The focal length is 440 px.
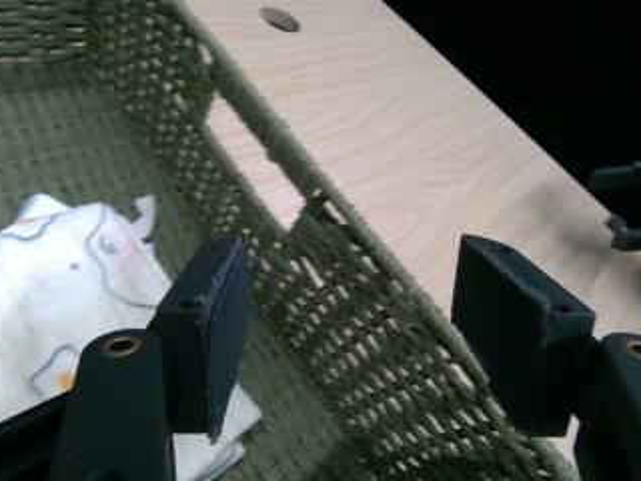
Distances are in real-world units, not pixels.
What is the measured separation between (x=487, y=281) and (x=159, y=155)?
0.853 ft

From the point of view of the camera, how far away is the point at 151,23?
242 mm

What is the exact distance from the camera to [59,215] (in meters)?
0.226

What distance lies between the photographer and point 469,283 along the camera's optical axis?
3.74 inches

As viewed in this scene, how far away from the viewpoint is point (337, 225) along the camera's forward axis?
0.191 meters

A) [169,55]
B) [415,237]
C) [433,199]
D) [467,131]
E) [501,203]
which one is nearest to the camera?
[169,55]

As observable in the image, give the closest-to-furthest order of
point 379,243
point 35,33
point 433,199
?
point 379,243
point 35,33
point 433,199

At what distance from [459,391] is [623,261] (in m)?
0.455

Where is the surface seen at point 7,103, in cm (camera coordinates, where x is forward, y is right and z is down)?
(27.6, -20.2, -8.9)

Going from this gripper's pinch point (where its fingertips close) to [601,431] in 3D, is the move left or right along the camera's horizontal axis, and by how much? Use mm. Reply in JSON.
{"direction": "right", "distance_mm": 34}

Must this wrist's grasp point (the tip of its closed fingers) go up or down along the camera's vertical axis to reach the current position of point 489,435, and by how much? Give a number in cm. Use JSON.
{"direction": "down", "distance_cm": 7.0}

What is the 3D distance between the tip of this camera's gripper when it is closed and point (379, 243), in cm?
6.8

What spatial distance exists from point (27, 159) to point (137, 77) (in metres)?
0.084

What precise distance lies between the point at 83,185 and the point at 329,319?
17.4cm

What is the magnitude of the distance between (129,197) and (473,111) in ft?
1.544

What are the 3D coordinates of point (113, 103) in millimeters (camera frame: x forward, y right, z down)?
(313, -151, -100)

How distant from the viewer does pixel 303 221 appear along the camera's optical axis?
206mm

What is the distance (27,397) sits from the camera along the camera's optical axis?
0.594 ft

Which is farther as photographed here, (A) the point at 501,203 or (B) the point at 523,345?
(A) the point at 501,203

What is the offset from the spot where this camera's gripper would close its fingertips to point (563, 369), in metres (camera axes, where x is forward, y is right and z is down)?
(-0.041, 0.032, 0.014)

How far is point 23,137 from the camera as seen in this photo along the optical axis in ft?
0.876

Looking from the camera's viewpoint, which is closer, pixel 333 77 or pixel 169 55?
pixel 169 55

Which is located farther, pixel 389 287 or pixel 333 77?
pixel 333 77

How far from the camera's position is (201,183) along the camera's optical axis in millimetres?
265

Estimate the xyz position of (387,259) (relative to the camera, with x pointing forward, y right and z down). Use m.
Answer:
(0.177, 0.027, 0.008)

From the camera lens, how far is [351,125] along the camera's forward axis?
1.439ft

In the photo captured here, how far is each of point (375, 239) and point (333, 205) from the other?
0.93 inches
